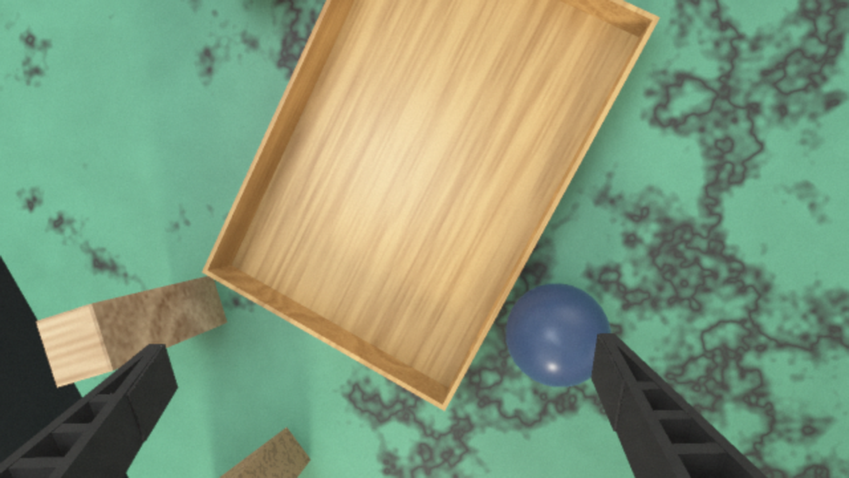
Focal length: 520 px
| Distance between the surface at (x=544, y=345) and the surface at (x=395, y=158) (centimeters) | 10.8 |
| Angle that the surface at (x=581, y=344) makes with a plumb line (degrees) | 69 |
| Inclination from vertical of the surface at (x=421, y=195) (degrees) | 90 |
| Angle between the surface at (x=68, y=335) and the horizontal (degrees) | 0 |
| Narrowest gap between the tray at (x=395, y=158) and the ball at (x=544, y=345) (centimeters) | 0.4 |
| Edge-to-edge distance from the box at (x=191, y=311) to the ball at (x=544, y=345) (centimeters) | 14.0 |
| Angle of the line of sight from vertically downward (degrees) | 10 |
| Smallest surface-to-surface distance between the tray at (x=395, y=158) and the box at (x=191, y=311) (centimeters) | 1.0 |
